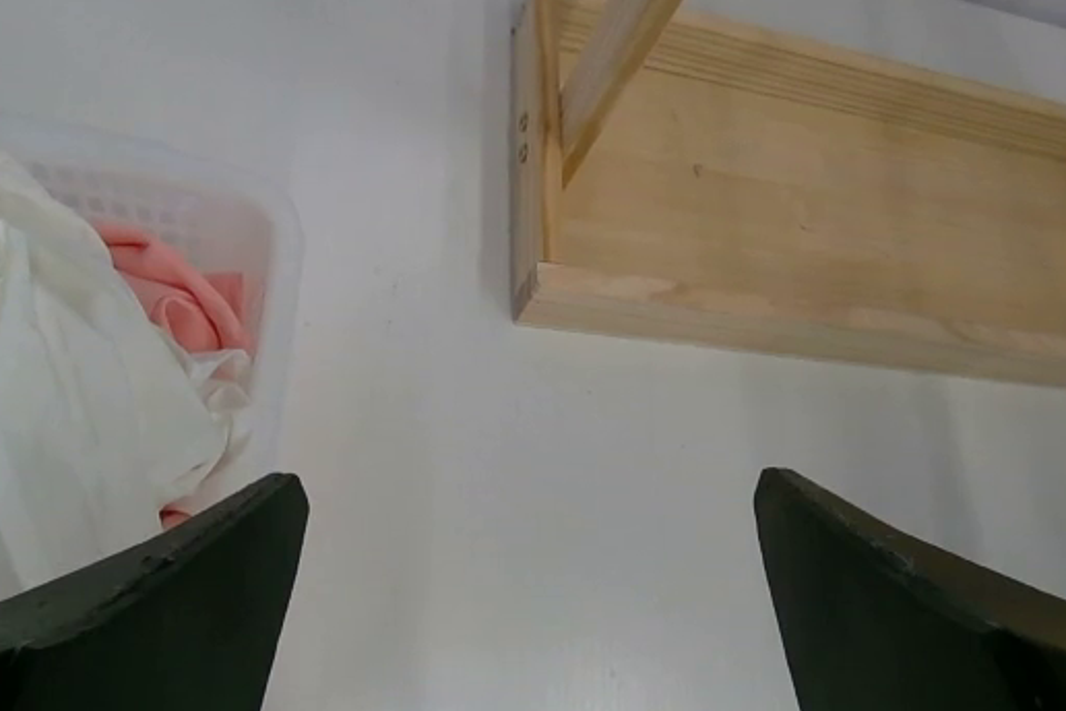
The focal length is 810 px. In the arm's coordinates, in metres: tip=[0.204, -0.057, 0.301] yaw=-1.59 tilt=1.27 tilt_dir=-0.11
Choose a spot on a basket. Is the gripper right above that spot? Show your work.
Basket: pixel (275, 232)
Where the gripper would land: (376, 631)
Error right in the picture ≈ -0.066 m
Error up in the picture ≈ 0.165 m
Picture right, in the arm's axes = (cos(yaw), sin(yaw)) = (cos(-1.59), sin(-1.59)) = (-0.019, -1.000)
Picture up, in the arm's axes = (-sin(yaw), cos(yaw)) = (1.000, -0.019)
Move = error right * picture right + error up * picture up = -0.066 * (-0.019, -1.000) + 0.165 * (1.000, -0.019) = (0.166, 0.063) m
Target = tip + move = (0.204, -0.057) + (0.166, 0.063) = (0.370, 0.006) m
Length of the move = sqrt(0.166^2 + 0.063^2) = 0.178 m
Lined up (within 0.02 m)? 0.178 >= 0.02, so no
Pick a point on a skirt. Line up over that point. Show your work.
Skirt: pixel (15, 387)
Where the gripper would land: (376, 631)
Error right in the picture ≈ -0.144 m
Error up in the picture ≈ 0.068 m
Picture right, in the arm's axes = (cos(yaw), sin(yaw)) = (cos(-1.59), sin(-1.59)) = (-0.019, -1.000)
Picture up, in the arm's axes = (-sin(yaw), cos(yaw)) = (1.000, -0.019)
Move = error right * picture right + error up * picture up = -0.144 * (-0.019, -1.000) + 0.068 * (1.000, -0.019) = (0.071, 0.143) m
Target = tip + move = (0.204, -0.057) + (0.071, 0.143) = (0.275, 0.086) m
Length of the move = sqrt(0.071^2 + 0.143^2) = 0.160 m
Lined up before moving (within 0.02 m)? 0.160 >= 0.02, so no
